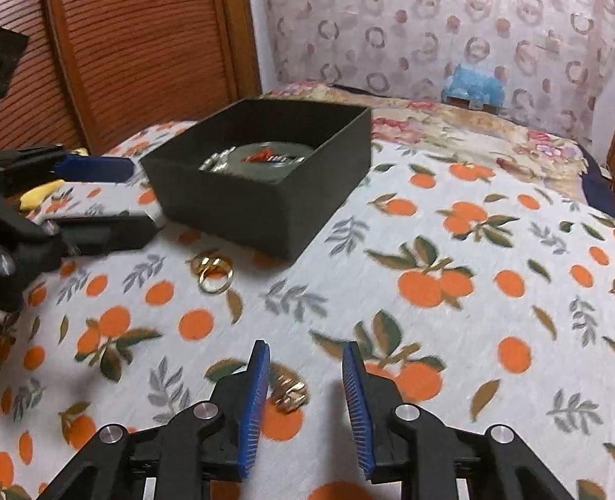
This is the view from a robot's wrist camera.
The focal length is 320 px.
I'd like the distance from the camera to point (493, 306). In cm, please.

15.0 centimeters

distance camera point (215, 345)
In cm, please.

15.2 centimeters

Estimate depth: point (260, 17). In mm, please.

1800 millimeters

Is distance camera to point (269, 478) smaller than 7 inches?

Yep

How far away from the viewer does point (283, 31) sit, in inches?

72.6 inches

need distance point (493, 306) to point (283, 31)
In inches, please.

91.9 inches

